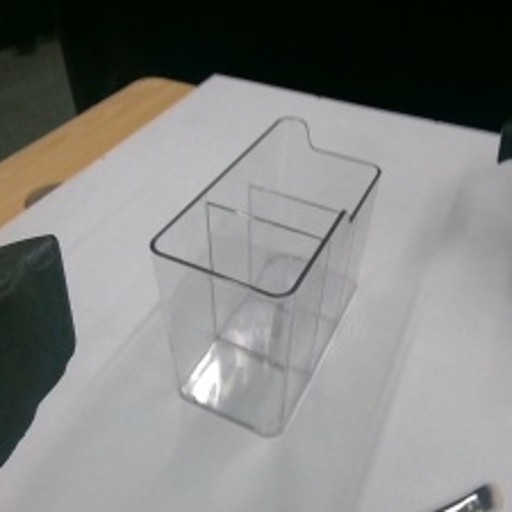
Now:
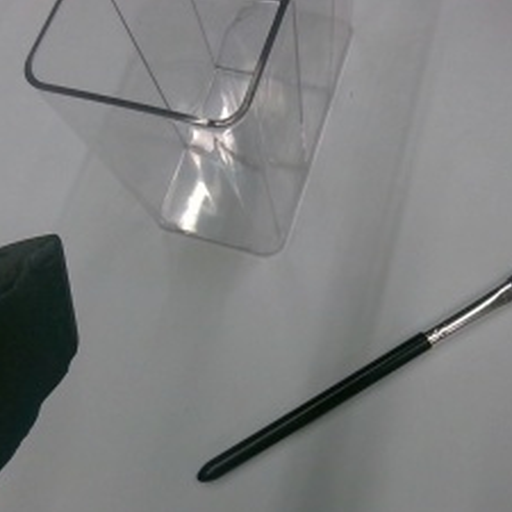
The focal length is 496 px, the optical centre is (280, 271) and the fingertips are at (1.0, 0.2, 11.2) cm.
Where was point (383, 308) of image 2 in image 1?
[363, 501]
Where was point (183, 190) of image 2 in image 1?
[208, 370]
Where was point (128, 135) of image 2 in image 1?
[187, 303]
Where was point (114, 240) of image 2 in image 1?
[134, 404]
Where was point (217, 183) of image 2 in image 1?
[236, 371]
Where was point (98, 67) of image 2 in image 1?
[186, 250]
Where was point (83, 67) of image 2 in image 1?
[177, 251]
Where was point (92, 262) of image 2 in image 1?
[111, 417]
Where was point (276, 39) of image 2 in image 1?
[316, 261]
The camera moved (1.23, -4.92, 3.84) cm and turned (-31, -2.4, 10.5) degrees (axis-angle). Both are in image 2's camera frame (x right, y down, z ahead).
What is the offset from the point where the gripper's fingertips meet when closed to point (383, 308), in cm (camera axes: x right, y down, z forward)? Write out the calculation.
Match in image 1: (363, 501)
Lens distortion: small
Without the rotation = (363, 501) rotated by (31, 2.4, -10.5) degrees = (391, 201)
Parallax in y = 201 - 308 = -107 px
Pixels from centre = 201 - 271 = -70 px
Depth = (focal length * move down - pixels from centre * move ahead) / parallax = (496 * (-4.92) - (-70) * 3.84) / (-107) = (-2440.32 - (-268.8)) / (-107) = -2171.52 / (-107) = 20.3 cm
Right of the camera = (x - centre x) * depth / focal length = (383 - 280) * 20.3 / 496 = 4.2 cm
Down from the camera = (y - centre y) * depth / focal length = (308 - 271) * 20.3 / 496 = 1.5 cm
From the fingertips = (right, down, depth) - fingertips = (4.2, 1.5, 20.3) - (1.0, 0.2, 11.2) = (3.2, 1.3, 9.1) cm
Would the fingertips close on that exact spot? no
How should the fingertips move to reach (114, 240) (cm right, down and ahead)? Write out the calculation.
Match in image 1: (134, 404)
Lens distortion: small
Without the rotation = (134, 404) rotated by (31, 2.4, -10.5) degrees = (159, 153)
Parallax in y = 153 - 240 = -87 px
Pixels from centre = 153 - 271 = -118 px
Depth = (focal length * move down - pixels from centre * move ahead) / parallax = (496 * (-4.92) - (-118) * 3.84) / (-87) = (-2440.32 - (-453.12)) / (-87) = -1987.2 / (-87) = 22.8 cm
Right of the camera = (x - centre x) * depth / focal length = (114 - 280) * 22.8 / 496 = -7.6 cm
Down from the camera = (y - centre y) * depth / focal length = (240 - 271) * 22.8 / 496 = -1.4 cm
From the fingertips = (right, down, depth) - fingertips = (-7.6, -1.4, 22.8) - (1.0, 0.2, 11.2) = (-8.6, -1.6, 11.6) cm
Would the fingertips close on that exact spot? no
